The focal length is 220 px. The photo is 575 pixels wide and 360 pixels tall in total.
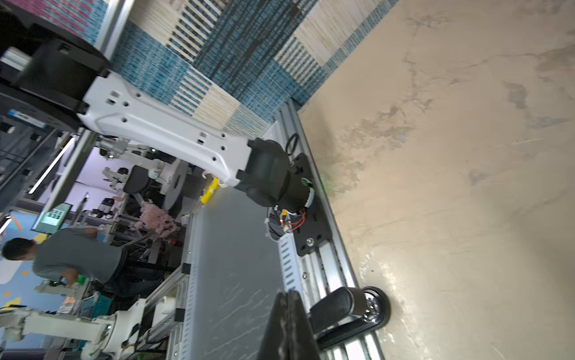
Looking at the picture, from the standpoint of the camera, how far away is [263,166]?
32.2 centimetres

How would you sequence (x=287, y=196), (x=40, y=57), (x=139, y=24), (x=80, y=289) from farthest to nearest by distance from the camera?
(x=80, y=289) → (x=139, y=24) → (x=287, y=196) → (x=40, y=57)

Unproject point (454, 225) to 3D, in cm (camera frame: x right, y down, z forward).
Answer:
(18.0, 4.6, 23.9)

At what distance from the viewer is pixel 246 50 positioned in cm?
53.6

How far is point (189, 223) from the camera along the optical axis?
834mm

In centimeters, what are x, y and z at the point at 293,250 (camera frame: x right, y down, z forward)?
(1.1, 11.8, 39.9)

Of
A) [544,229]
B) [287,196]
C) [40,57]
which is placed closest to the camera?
[544,229]

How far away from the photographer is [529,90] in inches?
9.24

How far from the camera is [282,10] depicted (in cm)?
49.1

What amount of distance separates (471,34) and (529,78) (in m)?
0.109

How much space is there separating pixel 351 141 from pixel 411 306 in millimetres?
249

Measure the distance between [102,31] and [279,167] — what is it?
457 mm

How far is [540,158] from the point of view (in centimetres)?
20.9

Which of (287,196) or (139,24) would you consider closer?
(287,196)

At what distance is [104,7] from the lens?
0.437m

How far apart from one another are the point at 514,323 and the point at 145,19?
0.703 metres

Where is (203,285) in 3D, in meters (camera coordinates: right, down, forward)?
(-0.222, 0.259, 0.588)

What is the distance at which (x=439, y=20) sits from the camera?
0.355 meters

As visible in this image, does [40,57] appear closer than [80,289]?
Yes

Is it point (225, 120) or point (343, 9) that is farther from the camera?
point (225, 120)

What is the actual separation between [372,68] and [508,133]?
0.835 ft

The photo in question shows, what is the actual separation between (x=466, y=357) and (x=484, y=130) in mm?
217

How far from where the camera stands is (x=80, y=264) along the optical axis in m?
2.142
